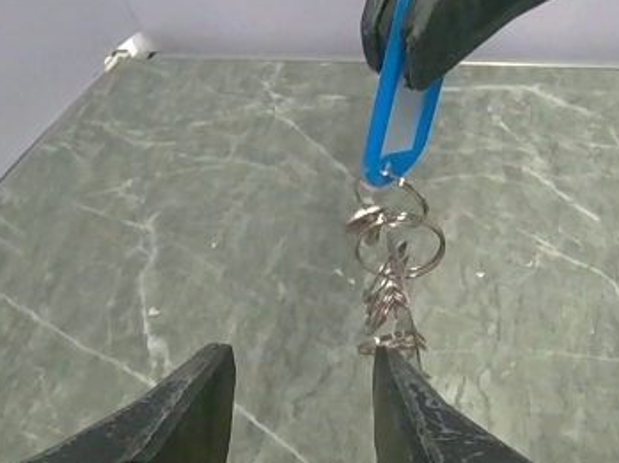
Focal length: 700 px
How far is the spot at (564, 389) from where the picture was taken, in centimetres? 41.6
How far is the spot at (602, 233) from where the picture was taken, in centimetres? 49.6
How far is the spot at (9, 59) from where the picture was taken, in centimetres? 74.1
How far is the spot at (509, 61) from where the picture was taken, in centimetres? 68.7
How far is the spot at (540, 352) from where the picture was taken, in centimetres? 43.9
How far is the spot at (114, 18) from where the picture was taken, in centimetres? 86.4
